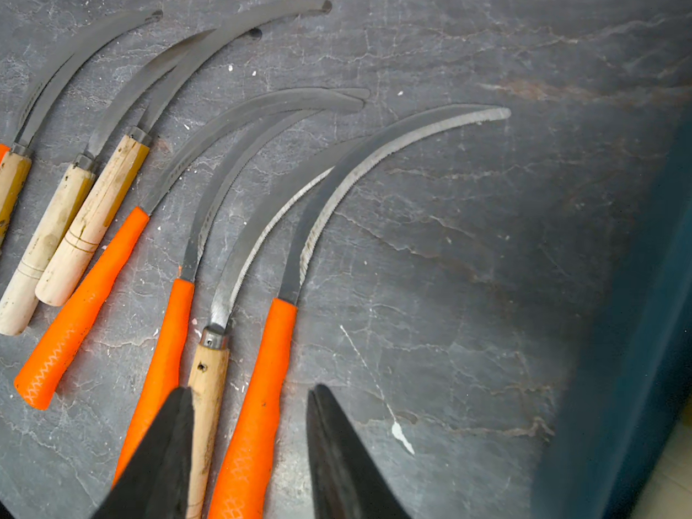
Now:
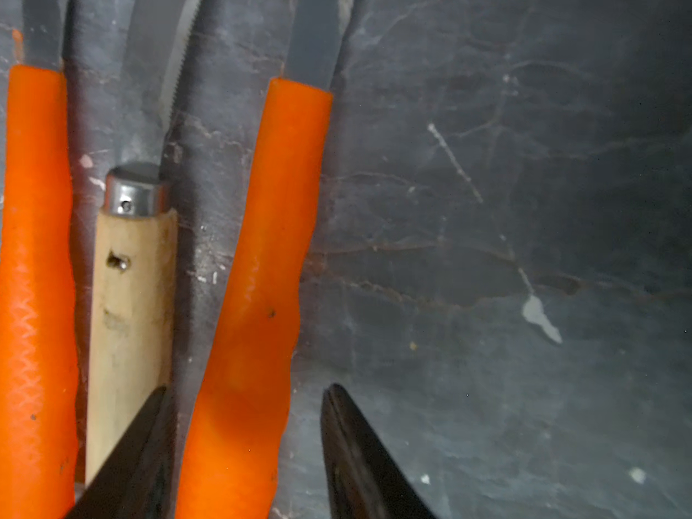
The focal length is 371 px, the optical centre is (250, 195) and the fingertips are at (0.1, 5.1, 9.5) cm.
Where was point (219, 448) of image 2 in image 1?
[234, 478]
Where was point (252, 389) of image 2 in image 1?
[253, 444]
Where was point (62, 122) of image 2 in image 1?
[189, 304]
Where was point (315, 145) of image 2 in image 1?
[289, 328]
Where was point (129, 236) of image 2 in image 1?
[208, 356]
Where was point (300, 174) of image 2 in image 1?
[282, 340]
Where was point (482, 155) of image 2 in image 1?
[364, 343]
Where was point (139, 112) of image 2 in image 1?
[220, 304]
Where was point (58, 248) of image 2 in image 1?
[176, 360]
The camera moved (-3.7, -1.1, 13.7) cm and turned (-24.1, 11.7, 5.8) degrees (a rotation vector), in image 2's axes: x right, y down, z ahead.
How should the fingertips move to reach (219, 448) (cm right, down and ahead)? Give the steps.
In image 1: (234, 478)
Lens distortion: small
Without the rotation = (234, 478) rotated by (24.1, -11.7, -5.8) degrees = (183, 289)
Parallax in y = 289 − 448 = -159 px
Pixels from centre = 289 − 195 = 94 px
Depth = (focal length × move down − pixels from centre × move ahead) ÷ parallax = (371 × (-1.1) − 94 × 13.7) ÷ (-159) = (-408.1 − 1287.8) ÷ (-159) = -1695.9 ÷ (-159) = 10.7 cm
Right of the camera ≈ -0.9 cm
Down from the camera ≈ 6.8 cm
From the fingertips = (right, down, depth) − fingertips = (-0.9, 6.8, 10.7) − (0.1, 5.1, 9.5) = (-1.0, 1.7, 1.2) cm
Between the fingers? no
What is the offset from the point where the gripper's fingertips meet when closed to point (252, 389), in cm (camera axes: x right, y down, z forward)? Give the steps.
In image 1: (253, 444)
Lens distortion: small, but non-square pixels can throw off triangulation
Depth by eye ≈ 10.0 cm
Right of the camera ≈ 0.1 cm
Down from the camera ≈ 4.9 cm
From the fingertips = (right, down, depth) − fingertips = (0.1, 4.9, 10.0) − (0.1, 5.1, 9.5) = (0.0, -0.2, 0.5) cm
Between the fingers? yes
